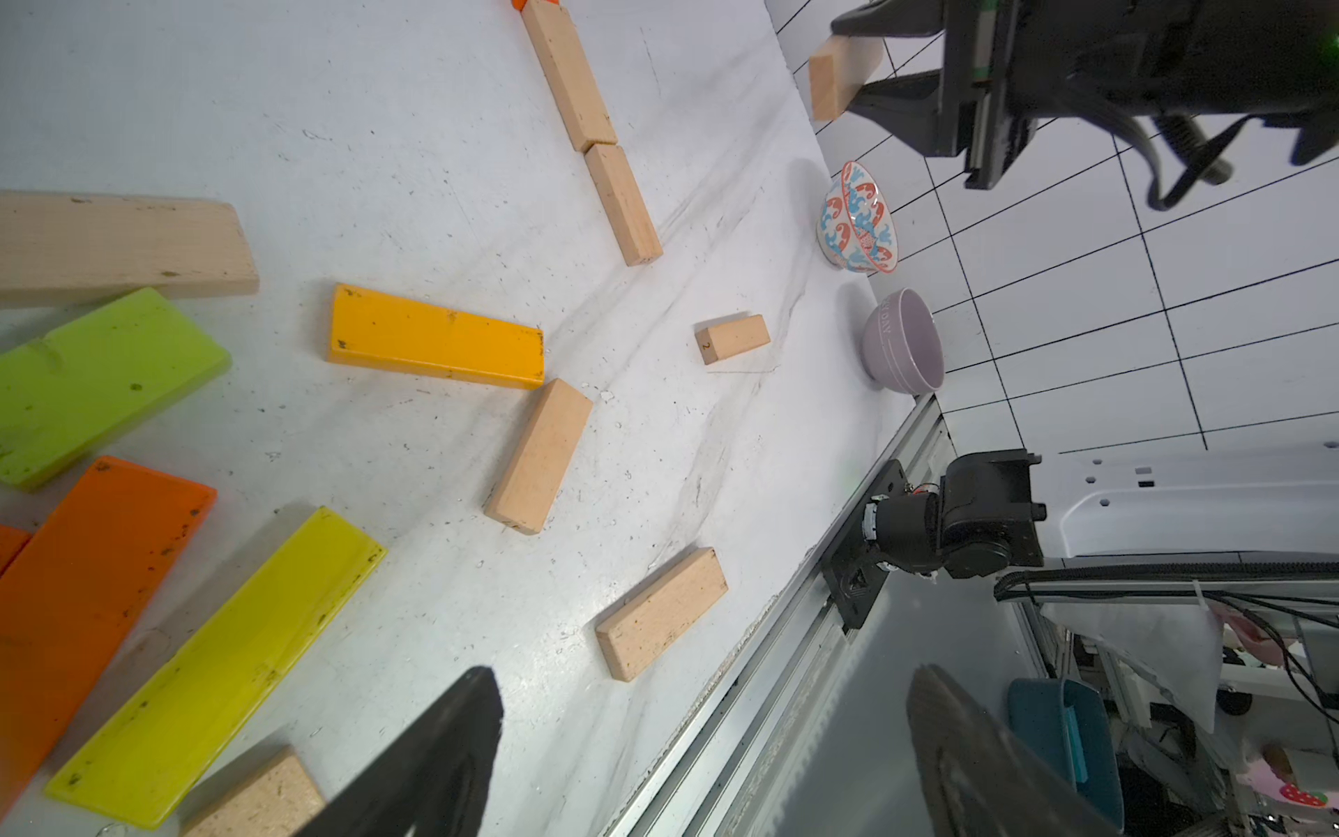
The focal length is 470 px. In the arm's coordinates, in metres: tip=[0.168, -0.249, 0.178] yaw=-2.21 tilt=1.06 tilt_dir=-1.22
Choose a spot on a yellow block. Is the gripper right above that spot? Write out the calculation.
Yellow block: at (160, 742)
Where the gripper would land: (434, 643)
Error right in the picture ≈ -0.075 m
Error up in the picture ≈ -0.020 m
Picture right, in the arm's axes = (cos(yaw), sin(yaw)) = (cos(-2.21), sin(-2.21)) = (-0.597, -0.803)
Picture up, in the arm's axes = (-sin(yaw), cos(yaw)) = (0.803, -0.597)
Move = error right * picture right + error up * picture up = -0.075 * (-0.597, -0.803) + (-0.020) * (0.803, -0.597) = (0.029, 0.072) m
Goal = tip + move = (0.168, -0.249) + (0.029, 0.072) = (0.197, -0.177) m
Distance to move = sqrt(0.029^2 + 0.072^2) = 0.078 m
Lined up (within 0.02 m)? 0.078 >= 0.02, so no
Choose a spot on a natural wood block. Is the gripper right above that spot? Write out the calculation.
Natural wood block: at (607, 161)
Where the gripper would land: (434, 643)
Error right in the picture ≈ 0.055 m
Error up in the picture ≈ 0.276 m
Picture right, in the arm's axes = (cos(yaw), sin(yaw)) = (cos(-2.21), sin(-2.21)) = (-0.597, -0.803)
Picture up, in the arm's axes = (-sin(yaw), cos(yaw)) = (0.803, -0.597)
Move = error right * picture right + error up * picture up = 0.055 * (-0.597, -0.803) + 0.276 * (0.803, -0.597) = (0.189, -0.209) m
Goal = tip + move = (0.168, -0.249) + (0.189, -0.209) = (0.357, -0.458) m
Distance to move = sqrt(0.189^2 + (-0.209)^2) = 0.282 m
Lined up (within 0.02 m)? 0.282 >= 0.02, so no
